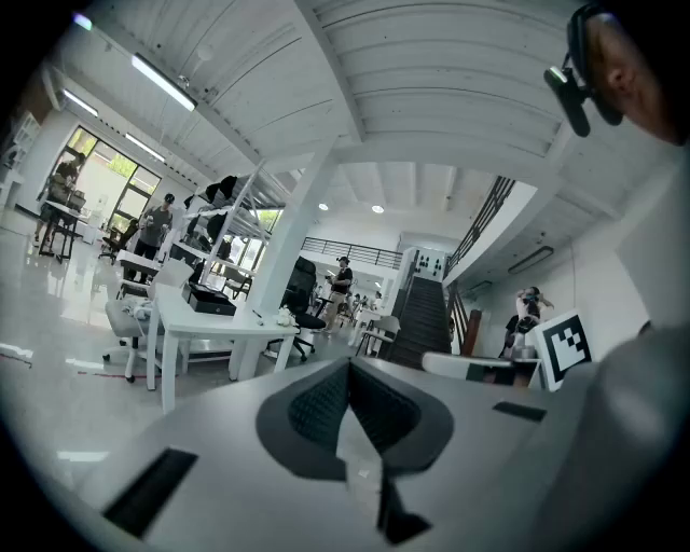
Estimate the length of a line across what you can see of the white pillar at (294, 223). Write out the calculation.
Actual size ≈ 28.4 cm
Edges: (280, 217), (307, 228)
Apparent size = √((307 − 280)² + (228 − 217)²) = 29 px
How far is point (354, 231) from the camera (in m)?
7.728
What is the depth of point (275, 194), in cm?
151.1
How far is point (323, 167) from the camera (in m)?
1.577
